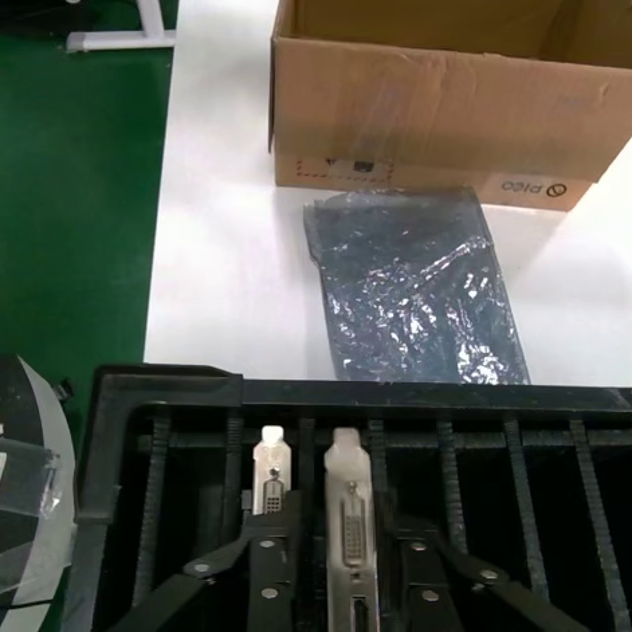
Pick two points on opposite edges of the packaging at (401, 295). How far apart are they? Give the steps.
Actual size: about 16.3 cm
Endpoints: (326, 311), (500, 275)
Size in pixels = sqrt((500 - 326)^2 + (311 - 275)^2) = 178 px
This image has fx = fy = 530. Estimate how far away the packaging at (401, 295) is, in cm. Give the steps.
Distance from the camera = focal length * actual size / size in pixels = 530 * 16.3 / 178 = 48.5 cm
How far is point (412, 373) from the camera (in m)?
0.43
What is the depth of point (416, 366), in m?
0.43
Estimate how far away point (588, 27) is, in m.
0.53
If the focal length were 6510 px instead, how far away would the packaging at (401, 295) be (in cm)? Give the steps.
Distance from the camera = focal length * actual size / size in pixels = 6510 * 16.3 / 178 = 596.1 cm
